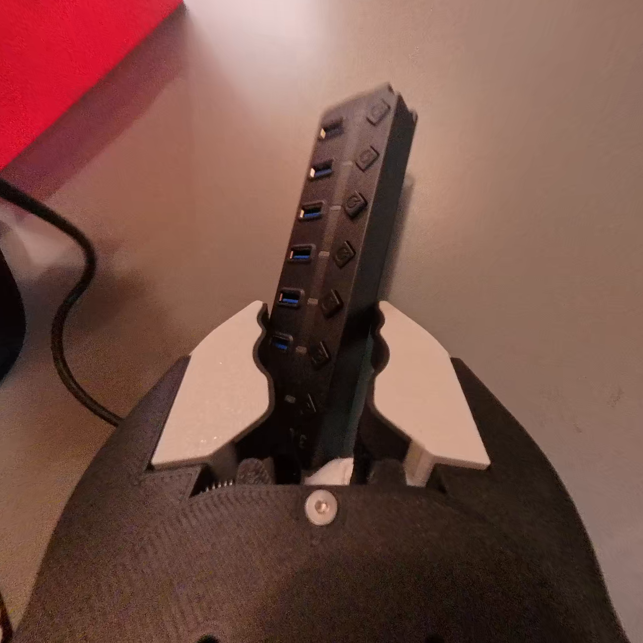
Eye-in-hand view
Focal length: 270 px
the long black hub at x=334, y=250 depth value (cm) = 11.9
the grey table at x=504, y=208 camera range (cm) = 13.8
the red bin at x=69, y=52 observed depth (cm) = 20.8
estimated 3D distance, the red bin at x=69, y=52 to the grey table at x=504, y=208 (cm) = 33.2
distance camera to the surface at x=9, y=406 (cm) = 20.6
